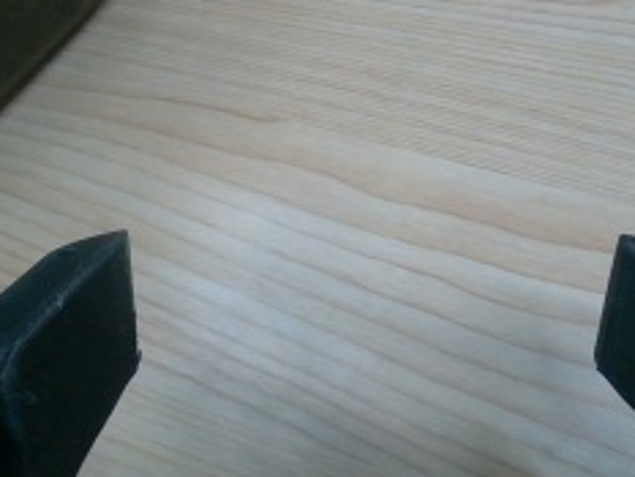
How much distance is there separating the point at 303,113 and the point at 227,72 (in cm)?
3.4

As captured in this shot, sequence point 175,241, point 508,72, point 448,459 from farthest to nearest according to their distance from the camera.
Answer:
point 508,72 → point 175,241 → point 448,459

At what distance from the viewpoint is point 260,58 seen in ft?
0.659

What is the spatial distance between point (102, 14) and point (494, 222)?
16.7 centimetres

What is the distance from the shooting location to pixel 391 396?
12.7 cm

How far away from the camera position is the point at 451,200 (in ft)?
0.519

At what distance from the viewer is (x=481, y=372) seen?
12.9cm

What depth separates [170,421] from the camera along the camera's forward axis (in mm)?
128

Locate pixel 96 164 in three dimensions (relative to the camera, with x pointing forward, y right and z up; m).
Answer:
(0.175, -0.066, 0.022)

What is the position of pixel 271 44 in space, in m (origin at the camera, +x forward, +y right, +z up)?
(0.205, -0.016, 0.067)

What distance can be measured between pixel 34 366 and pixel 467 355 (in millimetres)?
93

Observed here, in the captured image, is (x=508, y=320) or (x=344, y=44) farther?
(x=344, y=44)

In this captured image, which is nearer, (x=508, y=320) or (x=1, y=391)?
(x=1, y=391)

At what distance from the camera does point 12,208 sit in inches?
6.59

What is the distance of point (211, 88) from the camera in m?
0.193

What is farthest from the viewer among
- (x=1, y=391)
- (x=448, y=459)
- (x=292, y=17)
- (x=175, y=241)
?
(x=292, y=17)

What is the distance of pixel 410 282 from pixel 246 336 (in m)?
0.041

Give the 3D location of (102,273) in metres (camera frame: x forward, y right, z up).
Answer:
(0.085, -0.031, -0.005)

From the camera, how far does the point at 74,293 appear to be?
77 mm

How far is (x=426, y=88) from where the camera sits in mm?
186

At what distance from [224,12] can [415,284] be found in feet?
0.441

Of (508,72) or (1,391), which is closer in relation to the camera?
(1,391)
